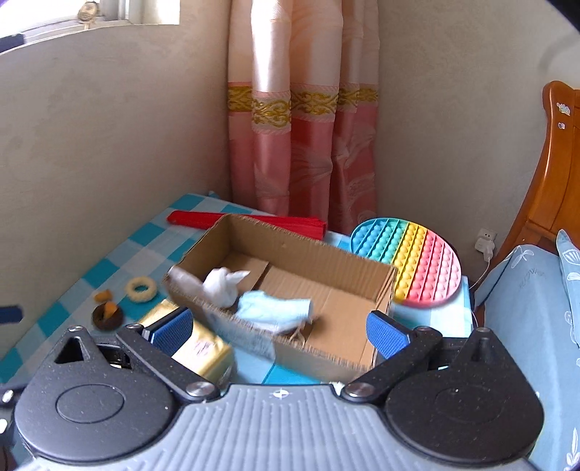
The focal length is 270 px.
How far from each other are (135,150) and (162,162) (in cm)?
7.2

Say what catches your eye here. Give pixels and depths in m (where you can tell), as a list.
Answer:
- window (42, 12)
- pink curtain (300, 144): 0.550 m
- white wall socket (487, 236): 0.903 m

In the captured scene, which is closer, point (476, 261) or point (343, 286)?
point (343, 286)

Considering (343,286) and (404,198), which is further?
(404,198)

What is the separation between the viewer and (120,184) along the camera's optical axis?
0.38m

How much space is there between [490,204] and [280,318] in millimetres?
1032

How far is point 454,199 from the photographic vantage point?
901 millimetres

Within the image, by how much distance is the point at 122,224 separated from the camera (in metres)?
0.41

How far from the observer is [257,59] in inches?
15.02

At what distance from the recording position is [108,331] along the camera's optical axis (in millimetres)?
283

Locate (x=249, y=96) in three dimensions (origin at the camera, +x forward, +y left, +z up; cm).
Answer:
(50.9, 6.6, 32.5)

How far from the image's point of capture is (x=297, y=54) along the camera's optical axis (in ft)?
1.38

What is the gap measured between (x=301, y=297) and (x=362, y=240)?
156 millimetres

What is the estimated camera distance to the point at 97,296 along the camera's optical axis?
0.31 meters

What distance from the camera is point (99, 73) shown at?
0.26 m

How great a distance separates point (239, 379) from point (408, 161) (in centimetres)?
96.7

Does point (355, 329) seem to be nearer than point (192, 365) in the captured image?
No

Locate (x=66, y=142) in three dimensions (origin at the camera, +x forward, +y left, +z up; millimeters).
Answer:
(262, 291, 145)
